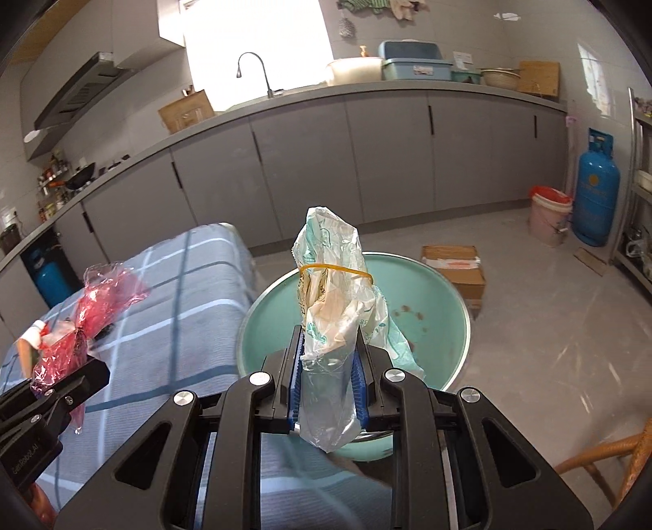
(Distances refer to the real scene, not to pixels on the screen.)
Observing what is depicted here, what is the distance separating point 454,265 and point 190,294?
0.744 metres

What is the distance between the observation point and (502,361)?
23.16 inches

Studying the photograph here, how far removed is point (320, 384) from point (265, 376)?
0.078ft

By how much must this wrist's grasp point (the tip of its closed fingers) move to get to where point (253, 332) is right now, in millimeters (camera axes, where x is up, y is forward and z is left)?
(-28, 112, 71)

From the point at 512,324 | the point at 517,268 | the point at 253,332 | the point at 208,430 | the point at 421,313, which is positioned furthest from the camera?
the point at 517,268

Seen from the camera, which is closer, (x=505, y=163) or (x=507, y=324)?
(x=507, y=324)

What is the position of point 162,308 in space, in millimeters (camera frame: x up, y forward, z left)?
(-54, 285, 215)

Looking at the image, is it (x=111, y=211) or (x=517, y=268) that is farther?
(x=111, y=211)

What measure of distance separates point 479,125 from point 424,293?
4.141 ft

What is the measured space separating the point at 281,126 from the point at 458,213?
3.414ft

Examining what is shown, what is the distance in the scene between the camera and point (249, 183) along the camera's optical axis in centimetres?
110.6

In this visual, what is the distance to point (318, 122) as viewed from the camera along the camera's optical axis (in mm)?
974

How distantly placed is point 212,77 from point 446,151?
1.503 metres

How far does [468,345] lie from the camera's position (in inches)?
6.50

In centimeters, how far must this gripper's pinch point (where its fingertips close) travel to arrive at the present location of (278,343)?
15.9

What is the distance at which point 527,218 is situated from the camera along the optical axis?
116.2 centimetres

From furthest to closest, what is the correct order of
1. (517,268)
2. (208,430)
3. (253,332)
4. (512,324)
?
(517,268) > (512,324) > (253,332) > (208,430)

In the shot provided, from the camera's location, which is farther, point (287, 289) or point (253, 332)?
point (287, 289)

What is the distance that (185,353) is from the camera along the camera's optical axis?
0.214 meters

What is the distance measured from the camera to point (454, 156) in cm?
107.4

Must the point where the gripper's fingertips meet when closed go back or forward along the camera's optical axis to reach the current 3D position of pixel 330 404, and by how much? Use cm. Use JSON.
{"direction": "back", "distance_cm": 3.8}

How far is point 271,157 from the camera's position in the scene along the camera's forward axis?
1.047 meters

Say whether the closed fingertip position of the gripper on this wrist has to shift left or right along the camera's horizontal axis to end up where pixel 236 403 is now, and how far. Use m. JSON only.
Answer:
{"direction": "left", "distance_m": 0.026}

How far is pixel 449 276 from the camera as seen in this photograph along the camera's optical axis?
705 millimetres

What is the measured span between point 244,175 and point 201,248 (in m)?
0.789

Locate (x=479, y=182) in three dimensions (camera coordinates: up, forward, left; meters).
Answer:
(0.480, 1.155, -0.877)

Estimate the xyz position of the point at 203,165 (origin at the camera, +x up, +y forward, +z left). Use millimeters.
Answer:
(484, 1029, 565)
